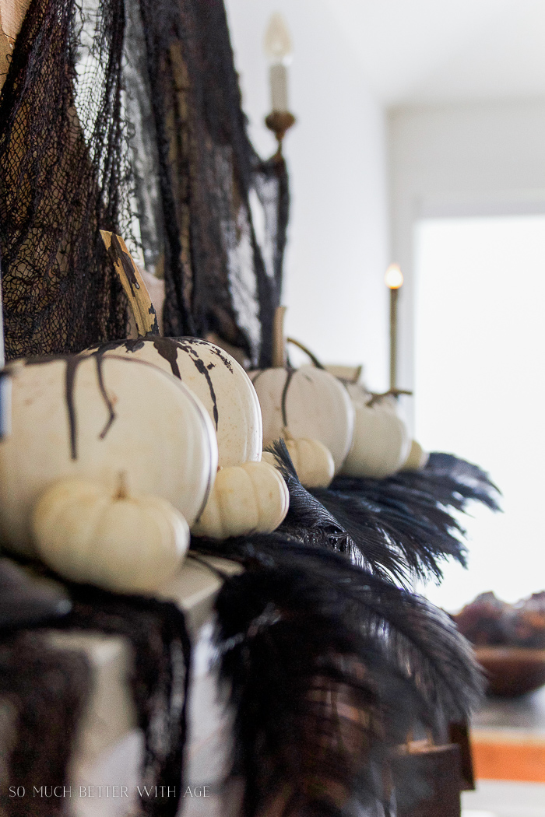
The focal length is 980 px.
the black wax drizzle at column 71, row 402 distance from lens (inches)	31.3
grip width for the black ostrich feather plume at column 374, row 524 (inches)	4.0
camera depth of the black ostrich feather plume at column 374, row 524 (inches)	43.7
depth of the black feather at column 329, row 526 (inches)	39.6
